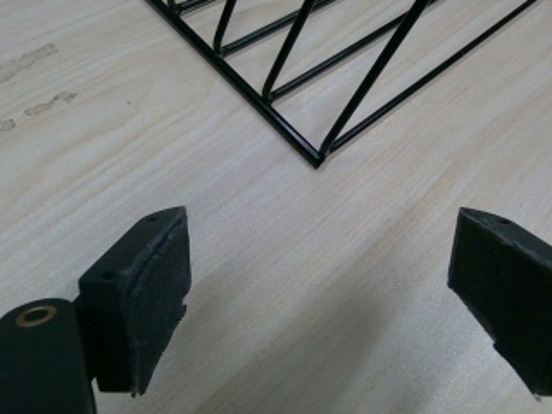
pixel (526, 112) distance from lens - 6.5 inches
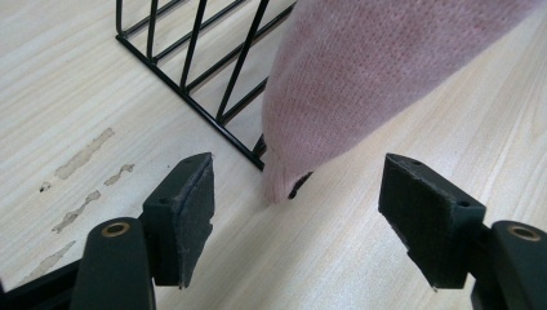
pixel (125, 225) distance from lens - 2.6 inches
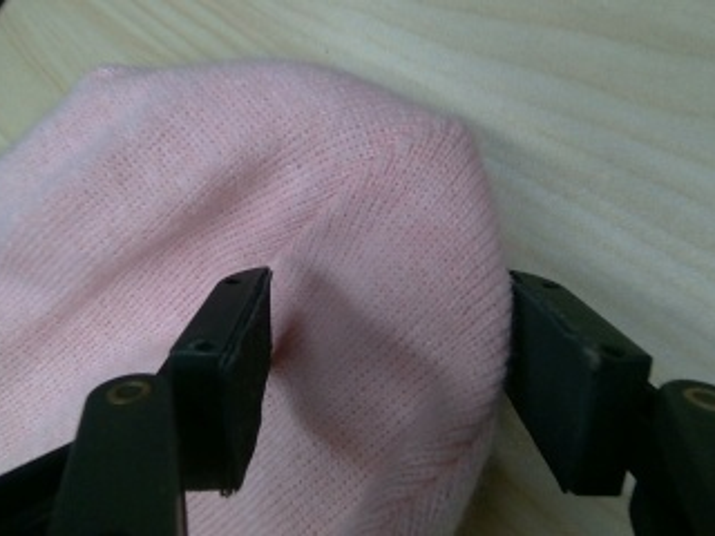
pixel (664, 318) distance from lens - 4.6 inches
